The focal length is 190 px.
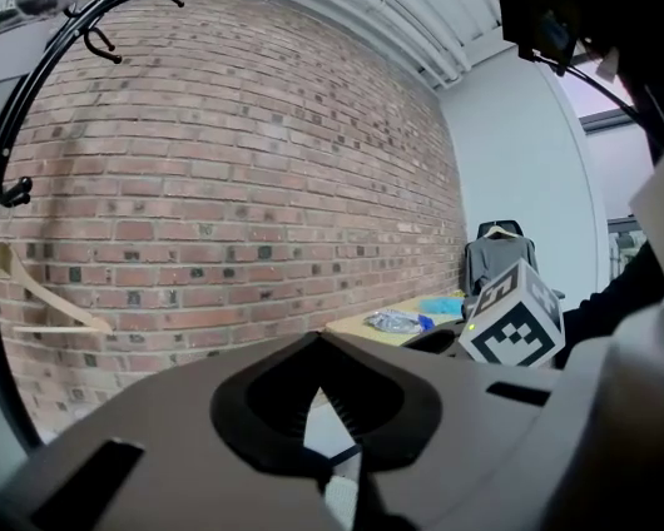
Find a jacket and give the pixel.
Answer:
[496,256]

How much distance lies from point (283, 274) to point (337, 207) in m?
0.316

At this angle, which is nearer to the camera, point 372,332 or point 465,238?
point 372,332

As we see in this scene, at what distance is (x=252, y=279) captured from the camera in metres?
0.513

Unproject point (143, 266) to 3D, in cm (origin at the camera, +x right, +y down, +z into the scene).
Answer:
(-46.6, 1.6, 34.4)

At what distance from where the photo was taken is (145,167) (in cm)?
31.7

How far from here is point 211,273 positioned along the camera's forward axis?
17.54 inches

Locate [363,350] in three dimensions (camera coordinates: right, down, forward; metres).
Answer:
(0.015, 0.040, 0.086)

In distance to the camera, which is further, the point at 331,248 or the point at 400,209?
the point at 400,209

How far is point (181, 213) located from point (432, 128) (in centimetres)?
176.2

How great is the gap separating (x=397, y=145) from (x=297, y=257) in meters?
0.853

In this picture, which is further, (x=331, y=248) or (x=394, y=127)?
(x=394, y=127)

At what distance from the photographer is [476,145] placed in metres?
1.304

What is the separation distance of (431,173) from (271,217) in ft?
3.760

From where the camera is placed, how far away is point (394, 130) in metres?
0.889

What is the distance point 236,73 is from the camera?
41.0 cm

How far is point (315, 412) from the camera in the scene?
0.647 m

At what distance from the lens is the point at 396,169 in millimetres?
885
